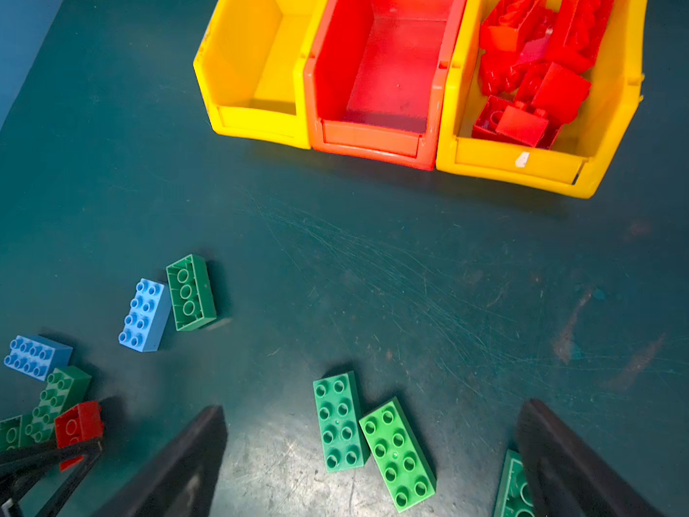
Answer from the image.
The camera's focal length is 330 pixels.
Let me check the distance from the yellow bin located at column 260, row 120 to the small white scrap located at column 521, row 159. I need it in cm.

approximately 23.9cm

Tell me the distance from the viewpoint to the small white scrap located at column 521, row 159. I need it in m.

approximately 0.239m

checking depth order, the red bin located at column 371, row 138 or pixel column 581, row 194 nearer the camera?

pixel column 581, row 194

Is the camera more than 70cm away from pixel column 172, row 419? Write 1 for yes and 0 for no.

0

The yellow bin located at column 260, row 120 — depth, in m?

approximately 0.320m

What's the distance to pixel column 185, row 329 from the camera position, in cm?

approximately 32.8cm

